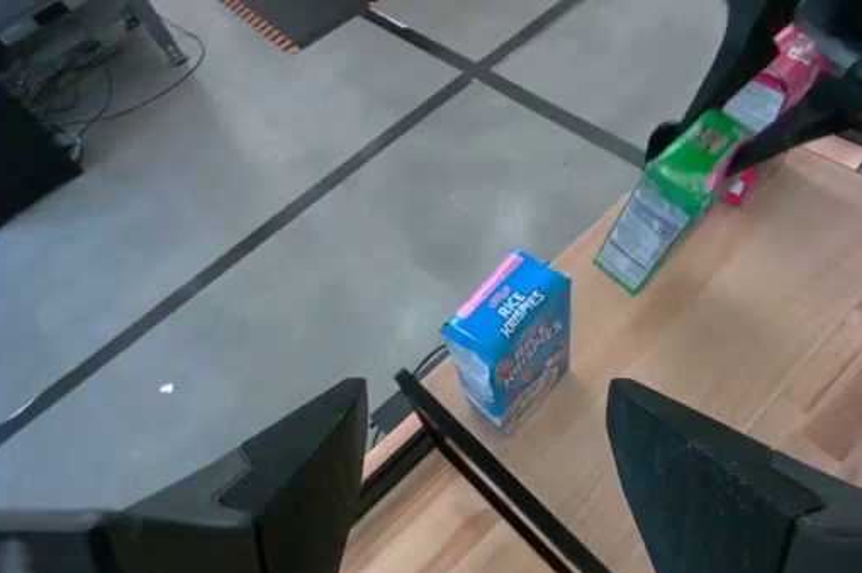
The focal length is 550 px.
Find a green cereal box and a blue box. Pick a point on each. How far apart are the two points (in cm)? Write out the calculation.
Green cereal box: at (672, 195), depth ≈ 32.1 cm
Blue box: at (506, 329), depth ≈ 30.8 cm
Offset across the image ≈ 12.6 cm
Depth offset = 32.1 - 30.8 = 1.3 cm
Distance = √(offset across the image² + depth offset²) = √(12.6² + 1.3²) = 12.7 cm
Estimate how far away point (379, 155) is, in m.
2.10
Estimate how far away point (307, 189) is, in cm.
207.0
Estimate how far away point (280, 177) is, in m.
2.13
